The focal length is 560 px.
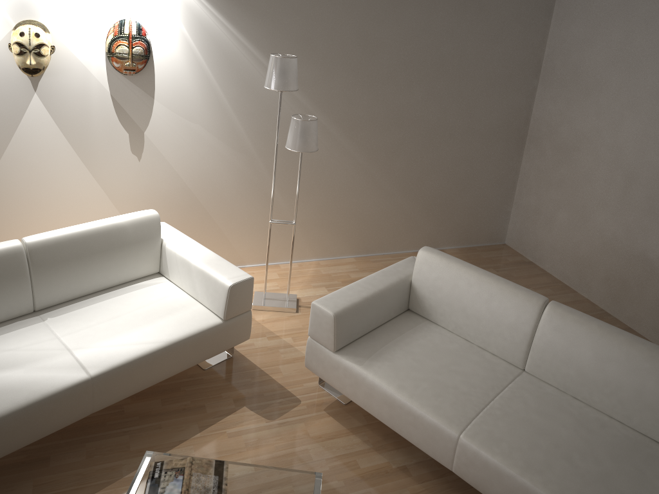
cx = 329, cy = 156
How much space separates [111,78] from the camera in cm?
350

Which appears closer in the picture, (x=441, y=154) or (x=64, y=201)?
(x=64, y=201)

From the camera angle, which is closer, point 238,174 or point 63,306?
point 63,306

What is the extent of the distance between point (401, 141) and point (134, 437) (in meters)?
2.75

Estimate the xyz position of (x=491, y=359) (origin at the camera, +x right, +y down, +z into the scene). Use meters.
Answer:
(0.80, 1.00, 2.78)

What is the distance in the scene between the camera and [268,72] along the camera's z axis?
10.9ft

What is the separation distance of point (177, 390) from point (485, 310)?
164 centimetres

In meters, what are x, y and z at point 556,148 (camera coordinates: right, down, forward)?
(1.86, -0.07, 4.61)

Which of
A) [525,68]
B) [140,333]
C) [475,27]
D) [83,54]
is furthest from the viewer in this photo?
[525,68]

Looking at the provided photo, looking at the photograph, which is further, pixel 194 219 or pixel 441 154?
pixel 441 154

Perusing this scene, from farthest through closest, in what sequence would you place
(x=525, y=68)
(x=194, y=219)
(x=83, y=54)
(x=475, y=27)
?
(x=525, y=68) → (x=475, y=27) → (x=194, y=219) → (x=83, y=54)

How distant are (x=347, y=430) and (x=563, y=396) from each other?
3.38ft

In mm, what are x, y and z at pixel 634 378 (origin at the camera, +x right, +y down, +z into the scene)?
(1303, 948, 2409)

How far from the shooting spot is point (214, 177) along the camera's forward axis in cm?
395

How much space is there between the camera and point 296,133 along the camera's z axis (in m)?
3.39

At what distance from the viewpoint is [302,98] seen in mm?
4016

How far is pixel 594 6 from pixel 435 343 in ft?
9.50

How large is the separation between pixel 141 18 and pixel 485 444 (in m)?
2.94

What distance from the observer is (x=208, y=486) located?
6.71ft

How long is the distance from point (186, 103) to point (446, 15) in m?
2.04

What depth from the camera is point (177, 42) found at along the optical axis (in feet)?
11.8

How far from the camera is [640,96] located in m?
3.89

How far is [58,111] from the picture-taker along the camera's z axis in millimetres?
3446
